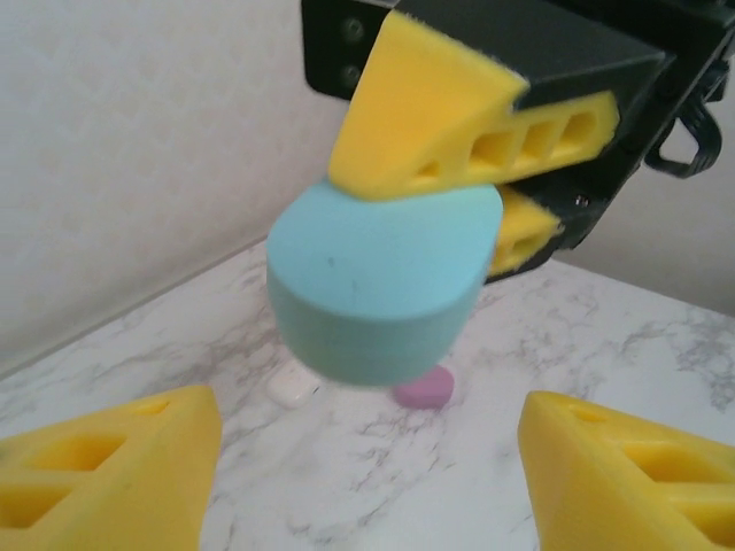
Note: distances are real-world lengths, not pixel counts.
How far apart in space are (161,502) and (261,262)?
1.961 feet

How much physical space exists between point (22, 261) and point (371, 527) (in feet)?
1.434

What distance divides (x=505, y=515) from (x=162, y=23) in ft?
1.948

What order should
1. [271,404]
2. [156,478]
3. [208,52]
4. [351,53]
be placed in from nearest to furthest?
[156,478], [351,53], [271,404], [208,52]

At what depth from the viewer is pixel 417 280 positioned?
0.076 m

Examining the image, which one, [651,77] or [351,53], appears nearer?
[651,77]

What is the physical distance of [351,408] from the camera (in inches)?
17.20

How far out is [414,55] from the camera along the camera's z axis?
0.087 metres

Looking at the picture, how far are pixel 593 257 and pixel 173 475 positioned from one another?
0.749 meters

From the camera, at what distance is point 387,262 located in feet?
0.257

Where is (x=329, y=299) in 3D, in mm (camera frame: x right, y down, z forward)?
(-6, 4, 73)

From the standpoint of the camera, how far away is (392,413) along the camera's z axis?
17.01 inches

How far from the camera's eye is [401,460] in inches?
15.33

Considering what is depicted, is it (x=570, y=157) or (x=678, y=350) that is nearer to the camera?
(x=570, y=157)

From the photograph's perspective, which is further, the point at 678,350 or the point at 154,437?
the point at 678,350

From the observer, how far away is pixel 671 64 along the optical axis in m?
0.104

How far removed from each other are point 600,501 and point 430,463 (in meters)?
0.351

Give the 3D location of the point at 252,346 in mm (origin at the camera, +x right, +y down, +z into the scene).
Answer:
(-127, 80, 509)

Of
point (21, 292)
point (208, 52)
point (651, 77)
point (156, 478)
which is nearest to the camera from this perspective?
point (156, 478)

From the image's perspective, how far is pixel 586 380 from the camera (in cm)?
46.8

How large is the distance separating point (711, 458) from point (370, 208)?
0.222 feet

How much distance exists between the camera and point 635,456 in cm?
7.0

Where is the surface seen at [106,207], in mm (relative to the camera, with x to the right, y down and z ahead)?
(-299, -79, 519)
